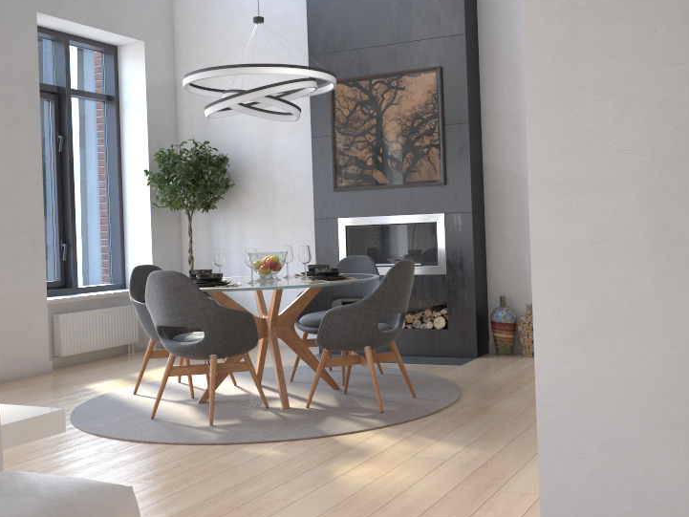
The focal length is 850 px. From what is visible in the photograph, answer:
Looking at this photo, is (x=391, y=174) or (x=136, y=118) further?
(x=136, y=118)

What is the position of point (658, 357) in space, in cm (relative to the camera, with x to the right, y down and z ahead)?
(76, 24, 201)

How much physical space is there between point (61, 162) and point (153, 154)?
2.85ft

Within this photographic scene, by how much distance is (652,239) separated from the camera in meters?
2.01

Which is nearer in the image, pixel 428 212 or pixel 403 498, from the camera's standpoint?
pixel 403 498

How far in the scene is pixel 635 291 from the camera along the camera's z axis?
2.03 metres

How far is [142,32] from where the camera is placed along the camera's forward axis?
8278 mm

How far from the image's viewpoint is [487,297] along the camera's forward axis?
7.22 m

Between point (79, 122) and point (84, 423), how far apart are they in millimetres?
3963

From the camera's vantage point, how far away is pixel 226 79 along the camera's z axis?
841 cm

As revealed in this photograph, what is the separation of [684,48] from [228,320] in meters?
3.41

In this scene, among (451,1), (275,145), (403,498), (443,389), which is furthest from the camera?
(275,145)

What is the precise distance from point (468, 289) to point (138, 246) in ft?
11.2

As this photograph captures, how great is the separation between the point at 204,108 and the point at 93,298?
2.95 metres

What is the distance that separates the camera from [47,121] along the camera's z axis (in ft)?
25.7

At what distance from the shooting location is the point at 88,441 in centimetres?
468

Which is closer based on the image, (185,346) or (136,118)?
(185,346)

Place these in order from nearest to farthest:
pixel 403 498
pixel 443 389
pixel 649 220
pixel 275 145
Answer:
pixel 649 220
pixel 403 498
pixel 443 389
pixel 275 145

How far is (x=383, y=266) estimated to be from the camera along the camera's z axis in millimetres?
7332

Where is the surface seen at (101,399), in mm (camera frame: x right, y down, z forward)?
(-1622, 945, 5822)

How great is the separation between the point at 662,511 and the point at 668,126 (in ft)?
3.04

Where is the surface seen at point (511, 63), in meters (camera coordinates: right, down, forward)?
(1.41, -1.64, 7.03)

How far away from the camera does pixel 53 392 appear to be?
20.6 feet
